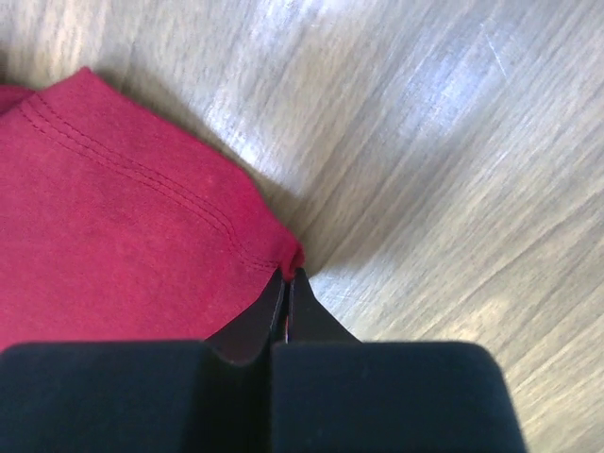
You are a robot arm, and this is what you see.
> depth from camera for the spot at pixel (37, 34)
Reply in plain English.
Around 120 mm.
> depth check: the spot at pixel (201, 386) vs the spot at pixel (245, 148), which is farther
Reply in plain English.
Farther: the spot at pixel (245, 148)
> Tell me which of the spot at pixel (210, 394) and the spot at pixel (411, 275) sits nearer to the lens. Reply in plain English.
The spot at pixel (210, 394) is the nearer one.
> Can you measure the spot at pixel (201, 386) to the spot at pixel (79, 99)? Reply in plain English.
125 mm or so.
